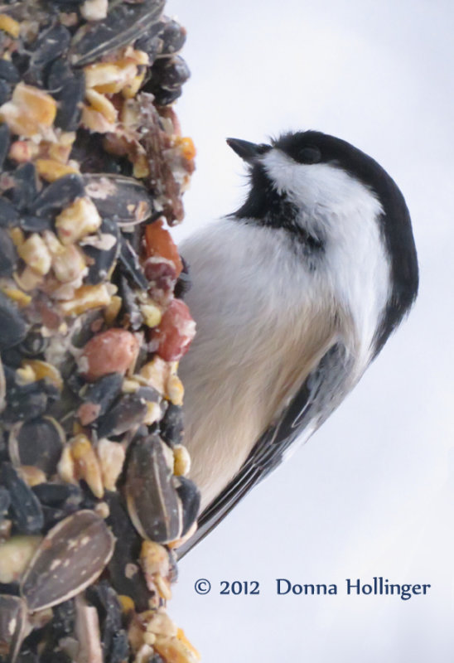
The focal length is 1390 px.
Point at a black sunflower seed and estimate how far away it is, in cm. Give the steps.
Position in the image: (125, 554)
Edge pixels: (113, 492), (138, 612)
Apparent size = √((138 - 113)² + (612 - 492)²) = 123 px
Real size ≈ 1.9 cm
Distance from the camera = focal length × real size / apparent size = 1390 × 1.9 / 123 = 21.5 cm
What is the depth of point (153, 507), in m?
0.216
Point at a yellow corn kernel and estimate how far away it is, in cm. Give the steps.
Position in the image: (87, 464)
Edge pixels: (76, 435), (100, 498)
Apparent size = √((100 - 76)² + (498 - 435)²) = 67 px
Real size ≈ 1.0 cm
Distance from the camera = focal length × real size / apparent size = 1390 × 1.0 / 67 = 20.7 cm
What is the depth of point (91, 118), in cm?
21.5
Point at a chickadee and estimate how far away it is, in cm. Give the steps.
Position in the image: (289, 307)
Edge pixels: (180, 555), (349, 144)
Apparent size = √((349 - 180)² + (555 - 144)²) = 444 px
Real size ≈ 9.2 cm
Distance from the camera = focal length × real size / apparent size = 1390 × 9.2 / 444 = 28.8 cm
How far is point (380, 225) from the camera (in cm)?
29.4
